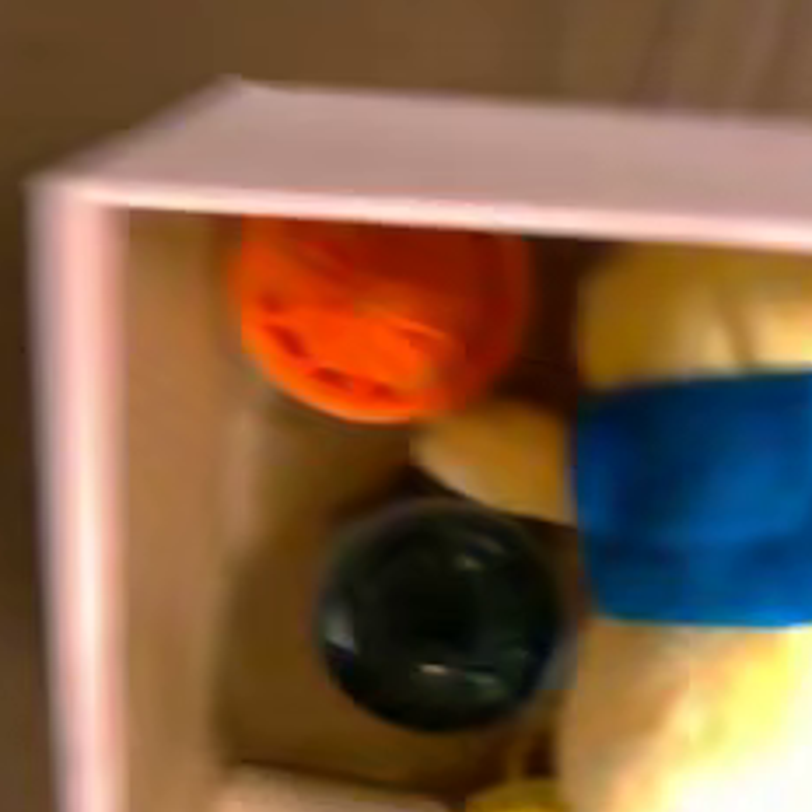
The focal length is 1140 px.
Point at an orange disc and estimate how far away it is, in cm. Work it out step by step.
Pixel: (379, 306)
Edges: (240, 315), (523, 332)
Size in pixels = √((523 − 240)² + (332 − 315)²) = 284 px
Physical size ≈ 4.8 cm
Depth = focal length × physical size ÷ size in pixels = 1140 × 4.8 ÷ 284 = 19.3 cm
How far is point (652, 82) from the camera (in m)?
0.205
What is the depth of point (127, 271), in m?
0.134
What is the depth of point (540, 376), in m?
0.223
